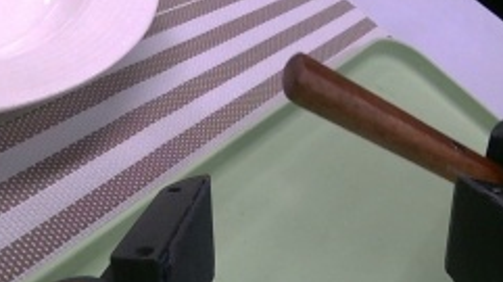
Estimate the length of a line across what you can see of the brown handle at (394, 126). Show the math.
Physical size ≈ 1.2 cm
Endpoints: (382, 148), (403, 111)
Apparent size = √((403 − 382)² + (148 − 111)²) = 43 px
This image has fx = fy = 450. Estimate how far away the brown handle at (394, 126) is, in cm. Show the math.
Distance from the camera = focal length × physical size / apparent size = 450 × 1.2 / 43 = 12.6 cm
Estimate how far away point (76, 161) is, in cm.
18.8
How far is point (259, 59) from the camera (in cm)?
27.3
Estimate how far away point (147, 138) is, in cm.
20.9
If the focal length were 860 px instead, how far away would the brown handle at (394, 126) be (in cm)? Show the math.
Distance from the camera = focal length × physical size / apparent size = 860 × 1.2 / 43 = 24.0 cm
